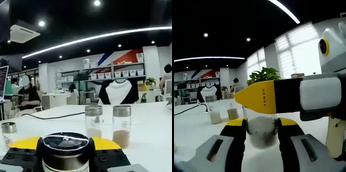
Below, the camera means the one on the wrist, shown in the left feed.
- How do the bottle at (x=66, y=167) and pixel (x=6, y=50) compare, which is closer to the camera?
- the bottle at (x=66, y=167)
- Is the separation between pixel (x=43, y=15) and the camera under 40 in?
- no
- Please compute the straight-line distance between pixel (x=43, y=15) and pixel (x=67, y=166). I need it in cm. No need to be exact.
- approximately 337 cm
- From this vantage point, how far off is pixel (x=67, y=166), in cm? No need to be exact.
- approximately 8 cm
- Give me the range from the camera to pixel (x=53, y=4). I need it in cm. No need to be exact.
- approximately 232 cm
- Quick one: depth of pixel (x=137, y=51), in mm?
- approximately 4856 mm
